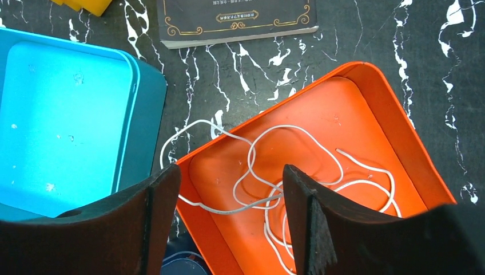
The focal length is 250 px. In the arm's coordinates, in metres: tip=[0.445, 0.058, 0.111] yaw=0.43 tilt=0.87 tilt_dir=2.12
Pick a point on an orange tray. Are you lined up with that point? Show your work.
Orange tray: at (346, 108)
Spot straight below the gripper: (247, 156)
Offset right in the image ~ 0.092 m
Offset up in the image ~ 0.046 m
Image right, in the arm's axes = (cos(yaw), sin(yaw)) = (cos(0.43), sin(0.43)) = (0.909, 0.417)
Image up, in the arm's axes = (-sin(yaw), cos(yaw)) = (-0.417, 0.909)
Move = offset right * image right + offset up * image up = 0.092 * (0.909, 0.417) + 0.046 * (-0.417, 0.909) = (0.064, 0.080) m
Target = tip + move = (0.445, 0.058) + (0.064, 0.080) = (0.509, 0.138) m
Distance to move = sqrt(0.064**2 + 0.080**2) = 0.102 m
Lined up (within 0.02 m)? 0.102 >= 0.02, so no
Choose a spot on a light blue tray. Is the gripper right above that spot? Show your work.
Light blue tray: at (83, 94)
Spot straight below the gripper: (247, 156)
Offset right in the image ~ -0.174 m
Offset up in the image ~ 0.066 m
Image right, in the arm's axes = (cos(yaw), sin(yaw)) = (cos(0.43), sin(0.43)) = (0.909, 0.417)
Image up, in the arm's axes = (-sin(yaw), cos(yaw)) = (-0.417, 0.909)
Move = offset right * image right + offset up * image up = -0.174 * (0.909, 0.417) + 0.066 * (-0.417, 0.909) = (-0.186, -0.013) m
Target = tip + move = (0.445, 0.058) + (-0.186, -0.013) = (0.259, 0.045) m
Distance to move = sqrt((-0.186)**2 + (-0.013)**2) = 0.186 m
Lined up (within 0.02 m)? 0.186 >= 0.02, so no
